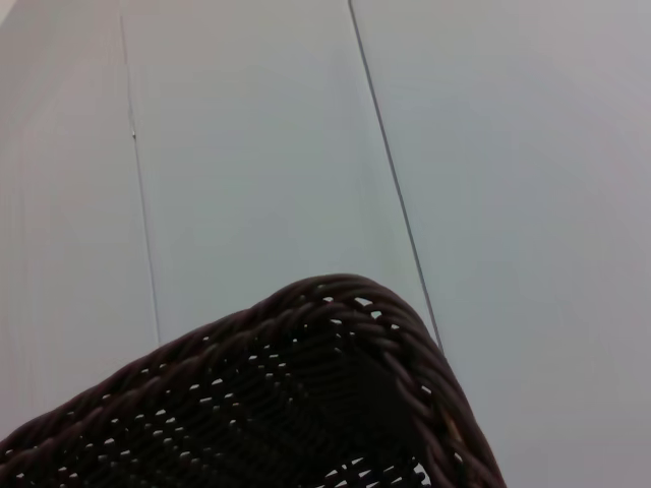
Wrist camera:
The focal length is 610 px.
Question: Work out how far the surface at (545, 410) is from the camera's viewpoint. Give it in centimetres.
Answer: 43.7 centimetres

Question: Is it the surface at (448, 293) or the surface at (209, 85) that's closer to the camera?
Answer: the surface at (448, 293)

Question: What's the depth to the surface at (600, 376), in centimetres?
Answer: 42.0 centimetres

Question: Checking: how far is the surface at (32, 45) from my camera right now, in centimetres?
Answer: 113.9 centimetres

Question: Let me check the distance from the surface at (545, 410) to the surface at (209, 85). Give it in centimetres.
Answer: 54.0 centimetres

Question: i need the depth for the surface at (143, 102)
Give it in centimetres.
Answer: 85.1 centimetres

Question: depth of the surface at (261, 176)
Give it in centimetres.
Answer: 66.8 centimetres

